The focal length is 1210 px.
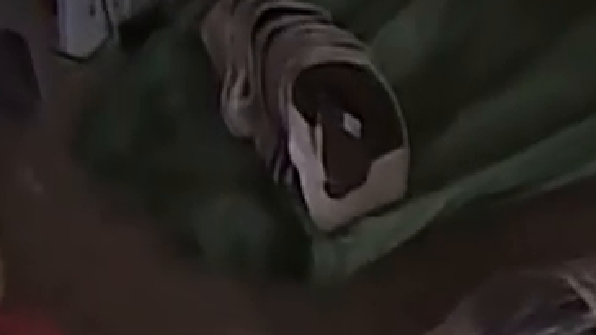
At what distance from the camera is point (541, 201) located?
3.760 feet

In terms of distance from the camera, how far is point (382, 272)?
1092mm

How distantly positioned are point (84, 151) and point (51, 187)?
0.053 metres

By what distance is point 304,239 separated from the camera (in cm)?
113.0

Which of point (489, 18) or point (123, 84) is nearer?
point (489, 18)

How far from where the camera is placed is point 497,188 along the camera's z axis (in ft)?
3.692

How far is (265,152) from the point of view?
124.1 centimetres

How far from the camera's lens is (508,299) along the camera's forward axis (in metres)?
1.037

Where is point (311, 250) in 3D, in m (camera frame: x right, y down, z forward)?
(0.012, 0.077, 1.128)

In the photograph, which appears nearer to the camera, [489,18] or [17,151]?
[489,18]

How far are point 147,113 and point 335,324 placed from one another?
13.40 inches

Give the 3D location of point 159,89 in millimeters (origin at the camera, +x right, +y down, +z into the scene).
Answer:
(-152, -86, 1325)

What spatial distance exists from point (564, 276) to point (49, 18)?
0.678m

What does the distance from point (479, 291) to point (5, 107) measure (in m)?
0.622

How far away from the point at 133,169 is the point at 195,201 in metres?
0.095

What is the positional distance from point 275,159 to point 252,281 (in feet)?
0.425

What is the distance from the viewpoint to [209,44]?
1335 millimetres

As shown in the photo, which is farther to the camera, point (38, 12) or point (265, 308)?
point (38, 12)

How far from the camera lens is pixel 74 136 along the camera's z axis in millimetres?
1350

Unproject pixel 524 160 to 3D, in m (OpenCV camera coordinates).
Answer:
(0.210, -0.006, 1.120)

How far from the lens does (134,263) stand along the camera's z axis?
49.69 inches
